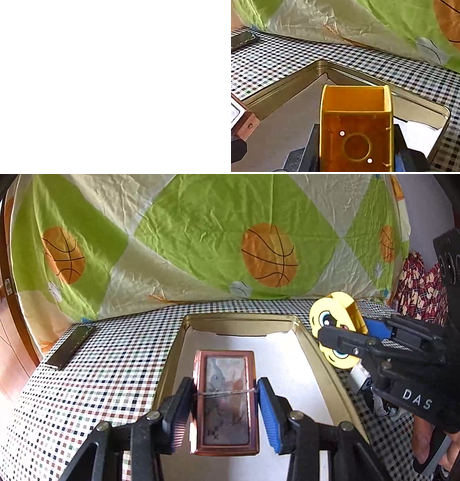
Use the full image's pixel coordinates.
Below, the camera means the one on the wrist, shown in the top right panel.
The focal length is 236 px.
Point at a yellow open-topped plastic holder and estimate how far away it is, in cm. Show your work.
Position in the image: (356, 148)
Edge pixels: (320, 146), (393, 146)
Span in the image = 393 - 320 = 73 px
Actual span ~ 3.2 cm
Depth = focal length * actual span / span in the image = 236 * 3.2 / 73 = 10.3 cm
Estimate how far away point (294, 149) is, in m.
0.246
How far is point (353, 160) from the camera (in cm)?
9.7
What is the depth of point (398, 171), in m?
0.088
